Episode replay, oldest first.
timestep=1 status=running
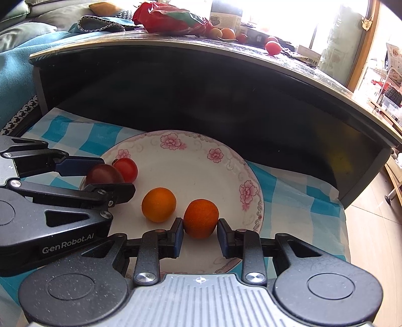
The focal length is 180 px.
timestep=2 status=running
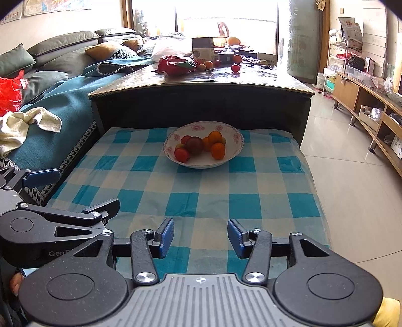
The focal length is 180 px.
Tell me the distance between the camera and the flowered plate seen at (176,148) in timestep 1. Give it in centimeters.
23.2
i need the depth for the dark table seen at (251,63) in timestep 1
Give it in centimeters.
15.2
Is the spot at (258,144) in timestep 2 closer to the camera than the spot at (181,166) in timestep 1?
Nope.
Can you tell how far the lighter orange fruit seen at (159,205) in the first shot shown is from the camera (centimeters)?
16.3
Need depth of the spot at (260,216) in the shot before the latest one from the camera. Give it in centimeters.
15.8
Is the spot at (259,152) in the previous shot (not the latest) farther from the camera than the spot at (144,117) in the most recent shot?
Nope.
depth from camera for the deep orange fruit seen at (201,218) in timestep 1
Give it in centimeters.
13.3
